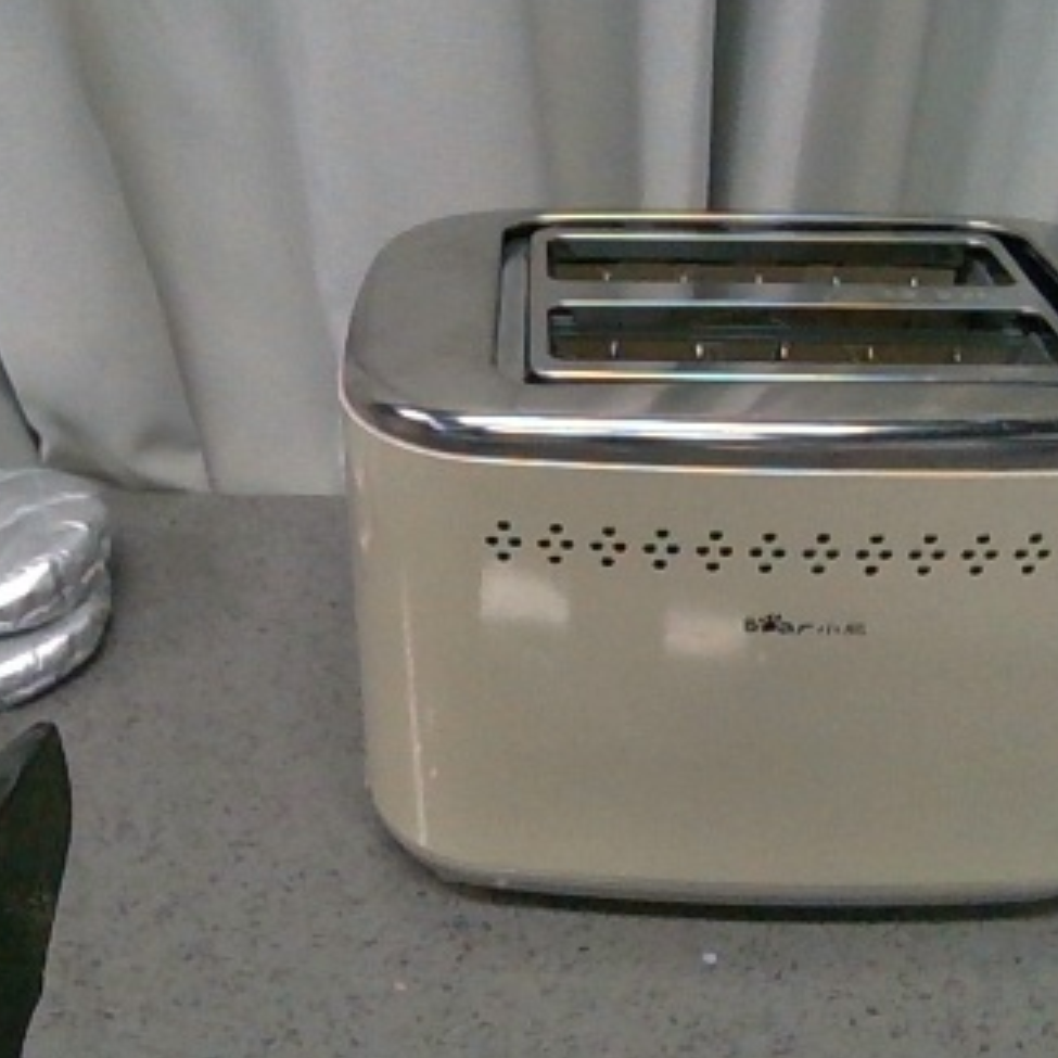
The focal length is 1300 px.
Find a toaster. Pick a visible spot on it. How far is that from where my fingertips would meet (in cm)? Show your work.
Where the fingertips would meet: pixel (572, 759), depth ≈ 10.0 cm
Toaster: pixel (815, 616), depth ≈ 33.7 cm
Forward = object depth − fingertip depth = 33.7 − 10.0 = 23.7 cm
Right of the fingertips ≈ 8.2 cm
Down from the fingertips ≈ 1.6 cm
Distance = √(forward² + right² + down²) = √(23.7² + 8.2² + 1.6²) = 25.1 cm
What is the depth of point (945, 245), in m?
0.424
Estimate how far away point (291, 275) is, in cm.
59.4
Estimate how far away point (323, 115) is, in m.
0.523
